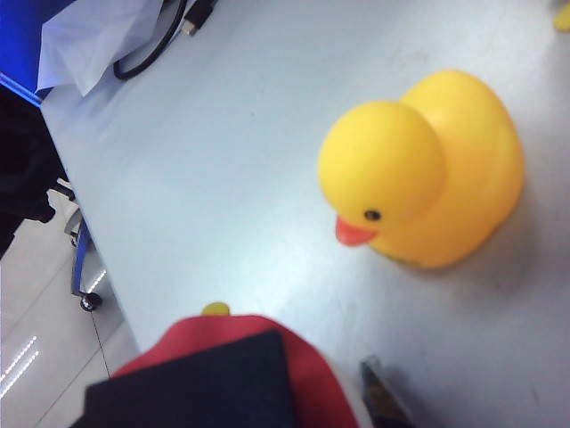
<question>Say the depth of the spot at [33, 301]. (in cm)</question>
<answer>Approximately 209.9 cm.</answer>
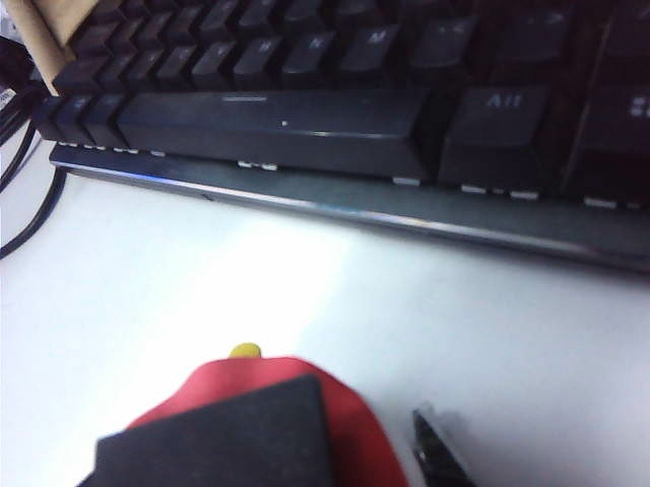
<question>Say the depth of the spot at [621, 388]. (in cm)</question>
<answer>Approximately 9.1 cm.</answer>
